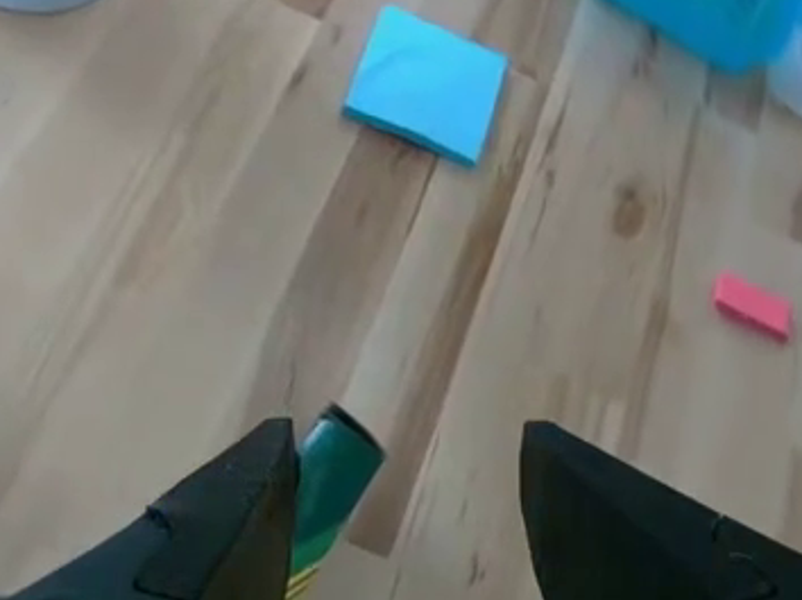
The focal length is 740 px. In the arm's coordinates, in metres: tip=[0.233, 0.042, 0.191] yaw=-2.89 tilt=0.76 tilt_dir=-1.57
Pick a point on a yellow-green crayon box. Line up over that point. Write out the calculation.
Yellow-green crayon box: pixel (320, 481)
Spot straight below the gripper: (263, 564)
Offset right in the image ≈ 0.010 m
Offset up in the image ≈ 0.021 m
Image right, in the arm's axes = (cos(yaw), sin(yaw)) = (cos(-2.89), sin(-2.89)) = (-0.969, -0.249)
Image up, in the arm's axes = (-sin(yaw), cos(yaw)) = (0.249, -0.969)
Move = offset right × image right + offset up × image up = 0.010 × (-0.969, -0.249) + 0.021 × (0.249, -0.969) = (-0.004, -0.023) m
Target = tip + move = (0.233, 0.042) + (-0.004, -0.023) = (0.229, 0.019) m
Distance to move = √((-0.004)² + (-0.023)²) = 0.023 m
Already lined up (within 0.02 m)? 0.023 ≥ 0.02, so no
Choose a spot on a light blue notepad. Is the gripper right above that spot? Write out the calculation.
Light blue notepad: pixel (427, 82)
Spot straight below the gripper: (263, 564)
Offset right in the image ≈ 0.076 m
Offset up in the image ≈ 0.249 m
Image right, in the arm's axes = (cos(yaw), sin(yaw)) = (cos(-2.89), sin(-2.89)) = (-0.969, -0.249)
Image up, in the arm's axes = (-sin(yaw), cos(yaw)) = (0.249, -0.969)
Move = offset right × image right + offset up × image up = 0.076 × (-0.969, -0.249) + 0.249 × (0.249, -0.969) = (-0.012, -0.260) m
Target = tip + move = (0.233, 0.042) + (-0.012, -0.260) = (0.221, -0.218) m
Distance to move = √((-0.012)² + (-0.260)²) = 0.260 m
Lined up (within 0.02 m)? 0.260 ≥ 0.02, so no
